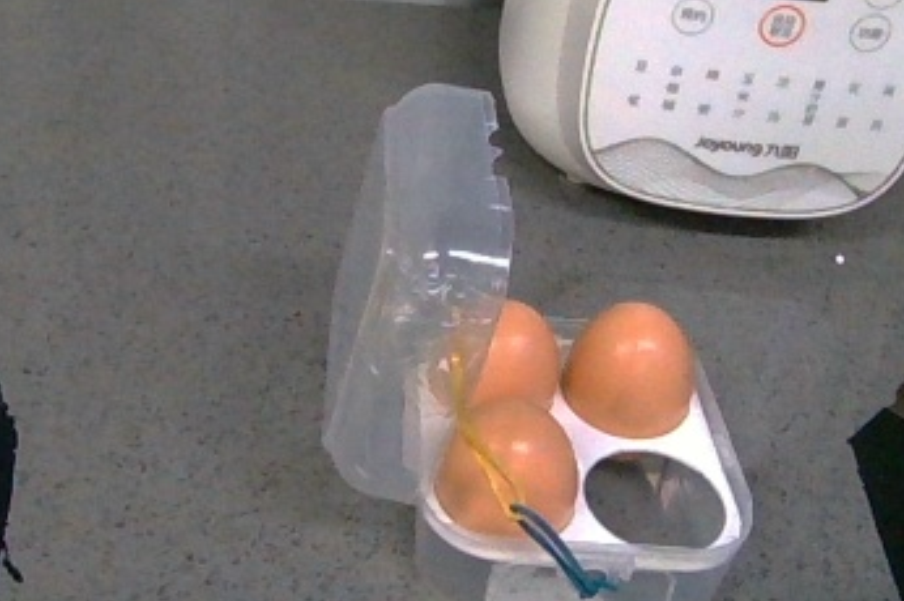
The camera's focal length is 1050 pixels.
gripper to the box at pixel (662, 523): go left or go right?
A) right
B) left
A

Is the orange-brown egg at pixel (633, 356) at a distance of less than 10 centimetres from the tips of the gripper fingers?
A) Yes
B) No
B

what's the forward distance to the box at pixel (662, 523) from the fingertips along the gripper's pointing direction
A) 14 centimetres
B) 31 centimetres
A

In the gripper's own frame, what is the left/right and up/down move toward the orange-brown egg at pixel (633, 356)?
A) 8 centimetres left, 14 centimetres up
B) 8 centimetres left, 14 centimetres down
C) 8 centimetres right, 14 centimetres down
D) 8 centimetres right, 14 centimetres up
C

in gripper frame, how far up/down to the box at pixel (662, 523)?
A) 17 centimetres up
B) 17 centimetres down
B

